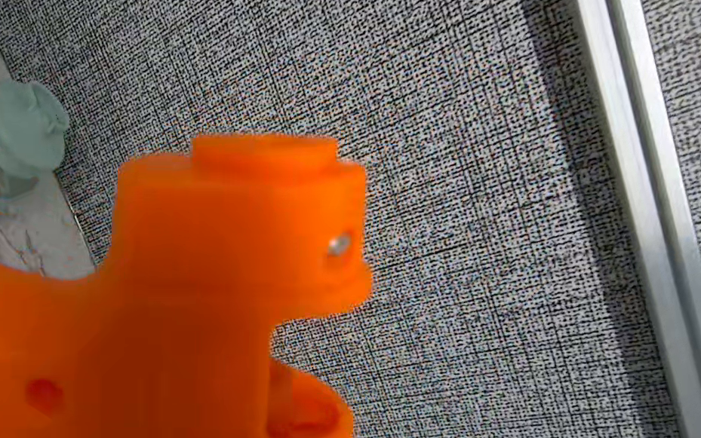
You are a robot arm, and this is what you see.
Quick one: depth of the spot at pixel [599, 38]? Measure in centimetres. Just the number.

37.8

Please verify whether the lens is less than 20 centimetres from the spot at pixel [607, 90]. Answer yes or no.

no

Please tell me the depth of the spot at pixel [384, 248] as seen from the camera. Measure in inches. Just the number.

18.8

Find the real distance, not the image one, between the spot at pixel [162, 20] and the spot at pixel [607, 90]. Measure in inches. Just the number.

14.2

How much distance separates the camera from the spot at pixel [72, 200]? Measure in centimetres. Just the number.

52.1

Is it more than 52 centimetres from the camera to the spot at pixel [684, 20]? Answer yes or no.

no

